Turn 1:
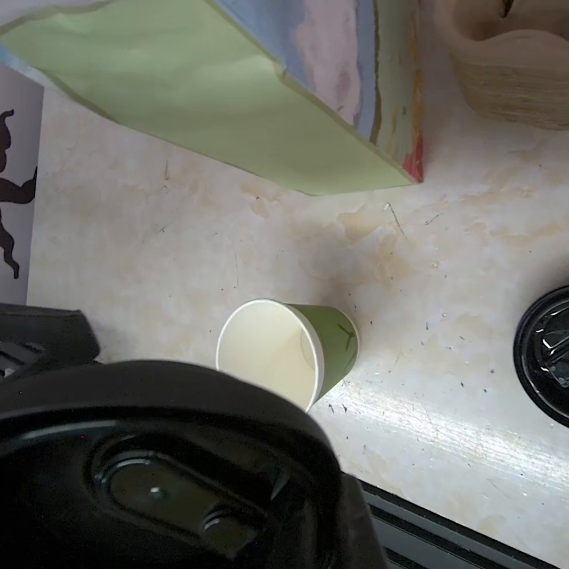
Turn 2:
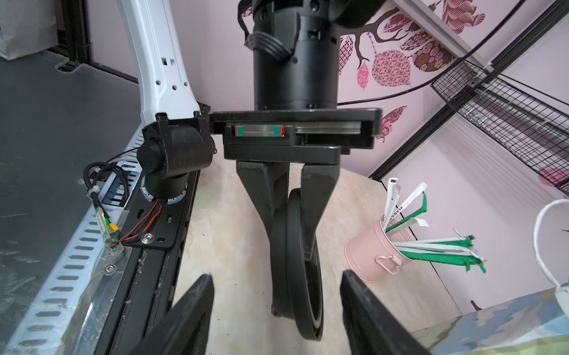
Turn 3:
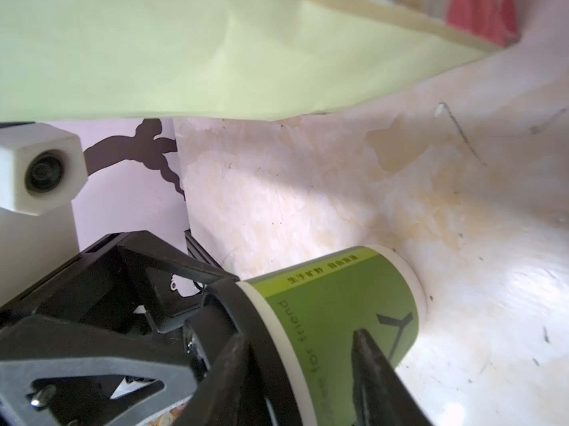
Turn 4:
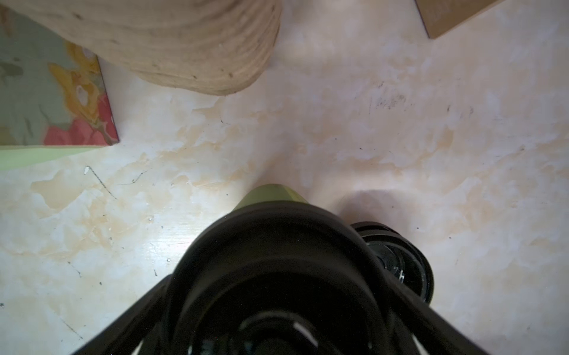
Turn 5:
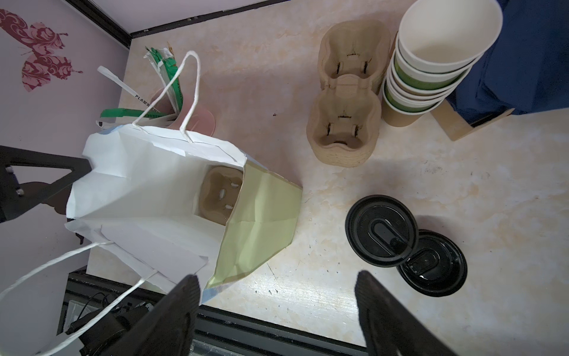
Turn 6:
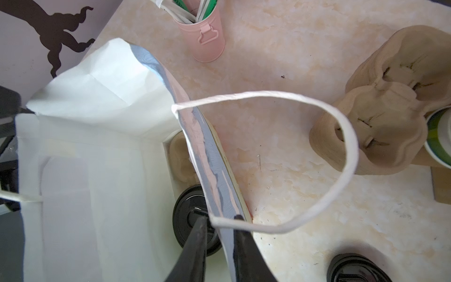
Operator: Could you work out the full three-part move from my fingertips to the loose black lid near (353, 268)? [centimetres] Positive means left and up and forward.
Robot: [-22.9, -22.3, +7.8]
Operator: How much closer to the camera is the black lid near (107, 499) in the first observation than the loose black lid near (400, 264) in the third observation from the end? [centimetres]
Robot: 8.6
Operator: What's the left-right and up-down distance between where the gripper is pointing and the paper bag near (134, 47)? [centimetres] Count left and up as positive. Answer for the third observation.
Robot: [+3.0, +8.7]
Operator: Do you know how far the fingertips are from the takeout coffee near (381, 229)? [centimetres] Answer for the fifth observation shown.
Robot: 21.7
